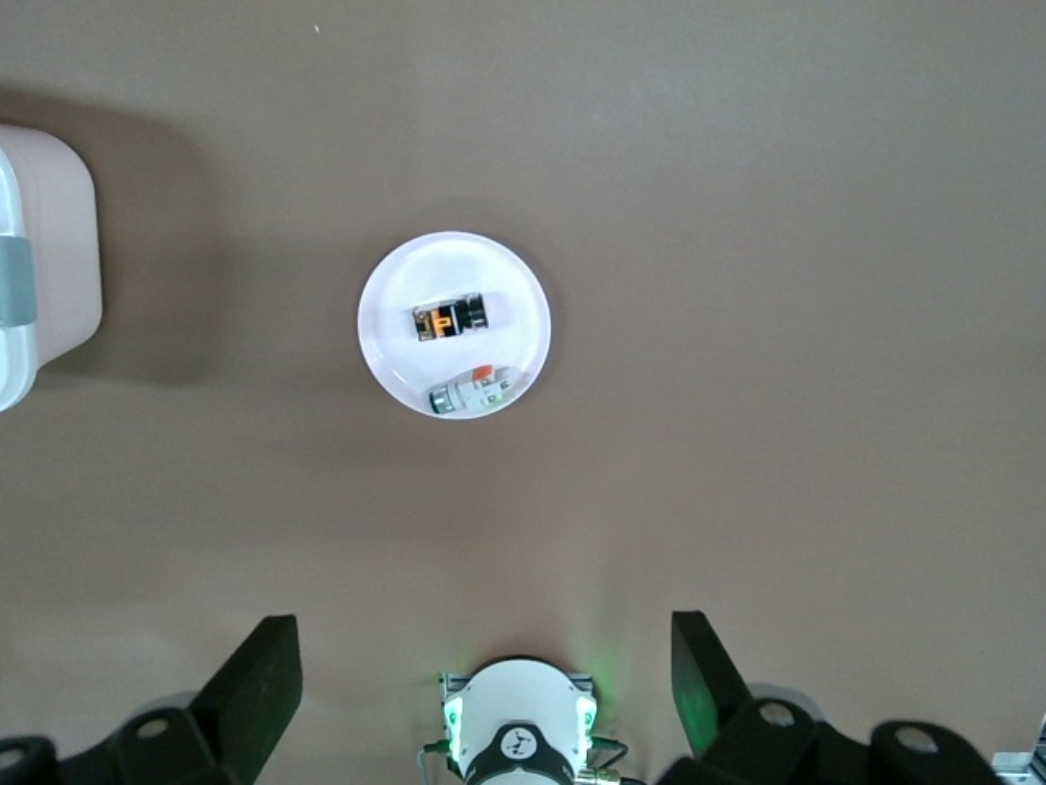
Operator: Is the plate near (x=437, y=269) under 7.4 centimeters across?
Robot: no
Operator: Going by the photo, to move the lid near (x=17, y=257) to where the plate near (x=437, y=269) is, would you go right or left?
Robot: right
